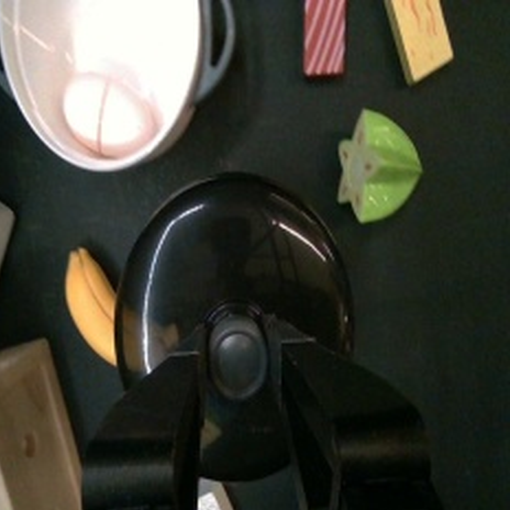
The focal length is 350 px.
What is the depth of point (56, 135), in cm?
20.8
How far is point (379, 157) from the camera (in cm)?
20.5
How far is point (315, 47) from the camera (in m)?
0.225
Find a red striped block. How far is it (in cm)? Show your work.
Pixel: (326, 20)
Edges: (304, 38), (344, 38)
Size in the image = 344 - 304 = 40 px
True size ≈ 2.5 cm
Depth = focal length × true size / size in the image = 350 × 2.5 / 40 = 21.9 cm
